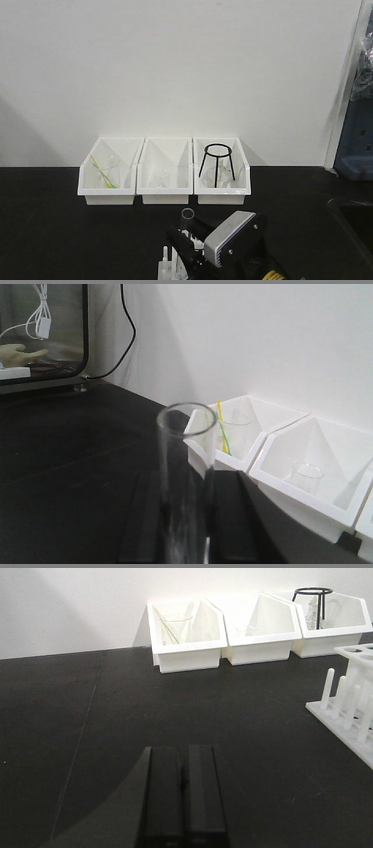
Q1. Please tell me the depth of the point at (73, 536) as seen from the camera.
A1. 40.1cm

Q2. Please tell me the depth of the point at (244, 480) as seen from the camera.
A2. 10.2cm

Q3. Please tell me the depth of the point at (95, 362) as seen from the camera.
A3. 103.3cm

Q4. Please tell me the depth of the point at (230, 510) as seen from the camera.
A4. 8.9cm

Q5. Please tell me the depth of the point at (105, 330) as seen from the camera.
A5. 105.5cm

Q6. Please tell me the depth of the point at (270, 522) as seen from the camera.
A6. 7.7cm

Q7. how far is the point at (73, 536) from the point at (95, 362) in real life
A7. 74.4cm

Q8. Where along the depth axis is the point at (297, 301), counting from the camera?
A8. 59.8cm

